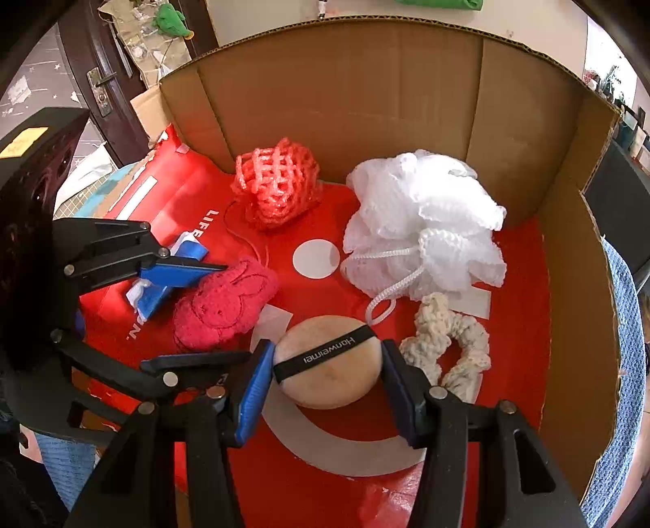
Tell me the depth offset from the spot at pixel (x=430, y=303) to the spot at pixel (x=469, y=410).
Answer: around -4.5cm
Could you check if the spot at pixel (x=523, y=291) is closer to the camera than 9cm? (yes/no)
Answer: no
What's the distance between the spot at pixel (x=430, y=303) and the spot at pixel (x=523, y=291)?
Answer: around 7.1cm
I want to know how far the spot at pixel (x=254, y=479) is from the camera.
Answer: around 9.8cm
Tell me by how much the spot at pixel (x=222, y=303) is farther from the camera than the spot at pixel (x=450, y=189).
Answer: around 2.2cm
